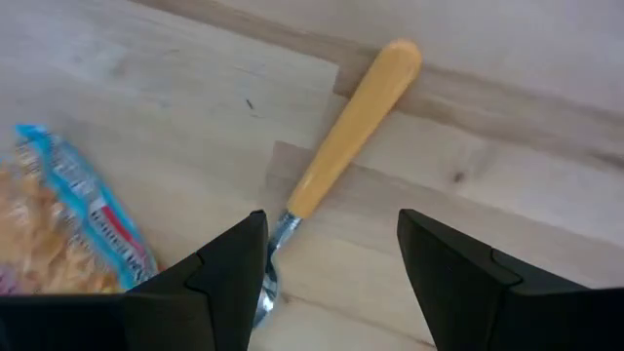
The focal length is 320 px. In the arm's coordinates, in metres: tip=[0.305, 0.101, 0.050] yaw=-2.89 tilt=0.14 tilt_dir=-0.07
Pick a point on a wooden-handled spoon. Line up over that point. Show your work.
Wooden-handled spoon: pixel (352, 132)
Spot straight below the gripper: (346, 173)
Offset right in the image ≈ 0.003 m
Offset up in the image ≈ 0.023 m
Image right, in the arm's axes = (cos(yaw), sin(yaw)) = (cos(-2.89), sin(-2.89)) = (-0.969, -0.249)
Image up, in the arm's axes = (-sin(yaw), cos(yaw)) = (0.249, -0.969)
Move = offset right × image right + offset up × image up = 0.003 × (-0.969, -0.249) + 0.023 × (0.249, -0.969) = (0.003, -0.023) m
Target = tip + move = (0.305, 0.101) + (0.003, -0.023) = (0.308, 0.078) m
Distance to move = √(0.003² + (-0.023)²) = 0.023 m
Already lined up (within 0.02 m)? 0.023 ≥ 0.02, so no
